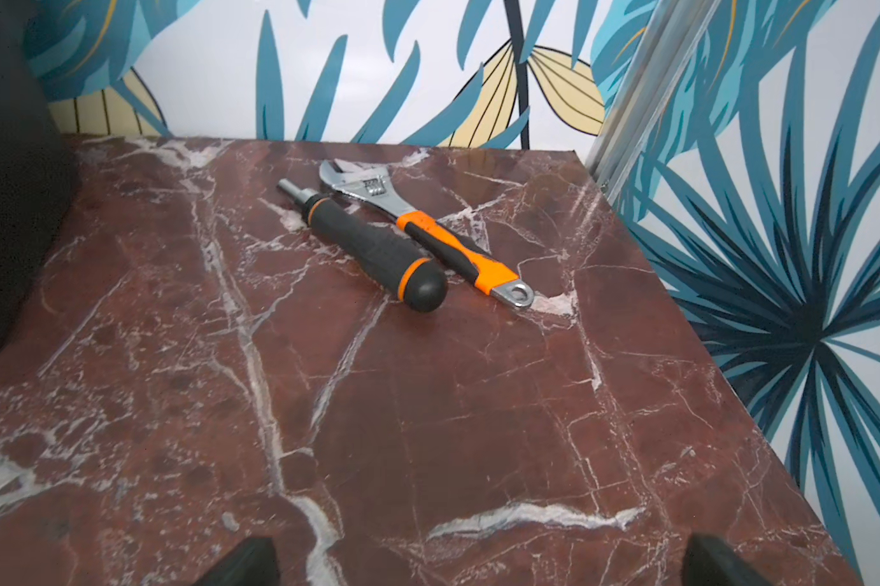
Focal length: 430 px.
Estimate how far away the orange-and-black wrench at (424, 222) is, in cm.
35.0
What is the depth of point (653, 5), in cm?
40.1
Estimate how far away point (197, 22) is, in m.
0.305
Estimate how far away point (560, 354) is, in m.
0.314
